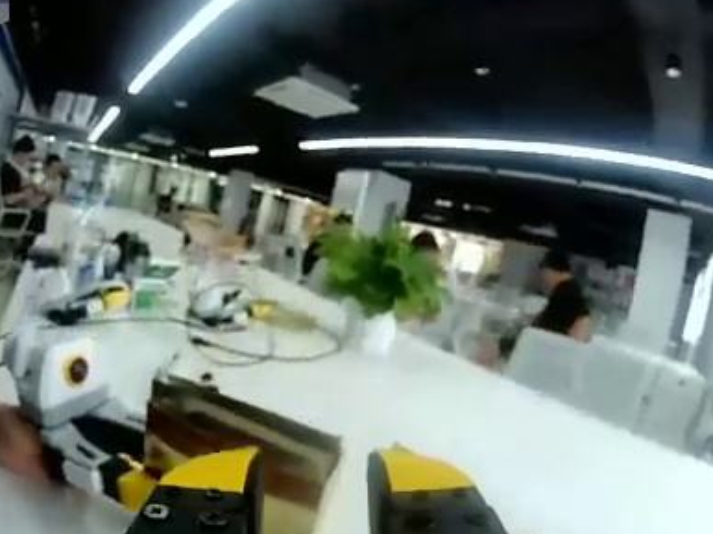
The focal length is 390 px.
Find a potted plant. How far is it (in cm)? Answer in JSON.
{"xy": [386, 283], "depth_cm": 92.9}
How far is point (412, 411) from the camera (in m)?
0.683
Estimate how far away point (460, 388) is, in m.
0.868
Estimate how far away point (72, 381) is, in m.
0.261
